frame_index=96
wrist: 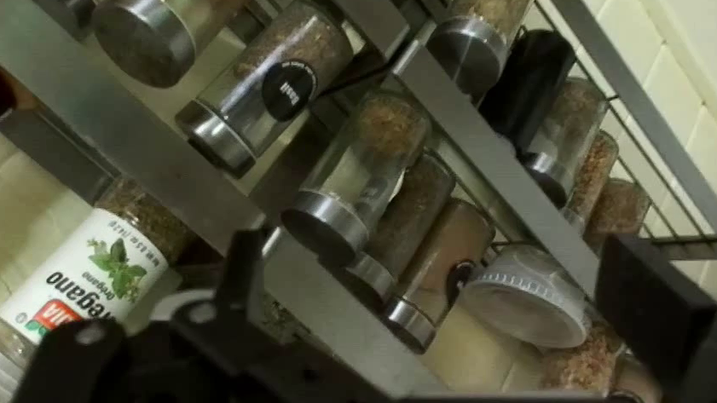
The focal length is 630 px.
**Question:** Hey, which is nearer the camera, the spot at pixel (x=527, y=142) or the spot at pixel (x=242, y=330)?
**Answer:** spot at pixel (x=242, y=330)

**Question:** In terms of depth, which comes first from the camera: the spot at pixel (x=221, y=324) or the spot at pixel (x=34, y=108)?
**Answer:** spot at pixel (x=221, y=324)

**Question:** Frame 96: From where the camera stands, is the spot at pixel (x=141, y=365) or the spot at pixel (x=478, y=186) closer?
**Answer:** spot at pixel (x=141, y=365)

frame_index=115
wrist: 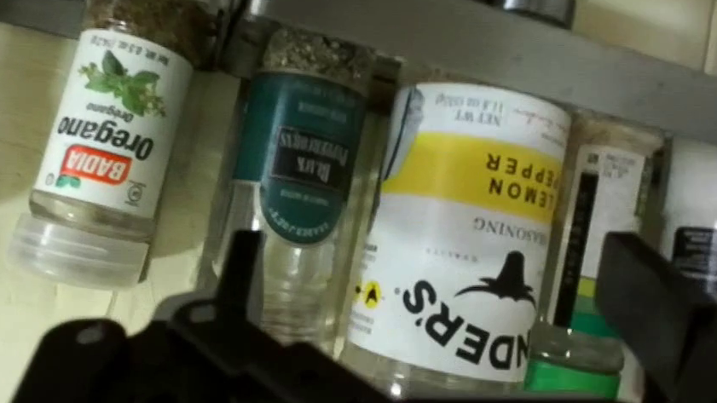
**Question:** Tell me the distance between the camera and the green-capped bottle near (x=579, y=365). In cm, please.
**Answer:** 25.3

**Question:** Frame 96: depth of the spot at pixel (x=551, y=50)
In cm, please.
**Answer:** 42.7

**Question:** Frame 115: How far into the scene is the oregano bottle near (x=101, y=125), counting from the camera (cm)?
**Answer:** 20.0

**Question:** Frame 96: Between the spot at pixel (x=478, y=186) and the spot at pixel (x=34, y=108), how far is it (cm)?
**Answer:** 24.9

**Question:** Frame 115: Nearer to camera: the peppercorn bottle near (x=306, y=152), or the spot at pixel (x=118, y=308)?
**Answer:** peppercorn bottle near (x=306, y=152)

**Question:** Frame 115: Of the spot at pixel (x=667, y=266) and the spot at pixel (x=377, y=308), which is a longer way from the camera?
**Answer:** spot at pixel (x=377, y=308)

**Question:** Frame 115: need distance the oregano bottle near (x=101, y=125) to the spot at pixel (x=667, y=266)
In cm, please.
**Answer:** 16.7

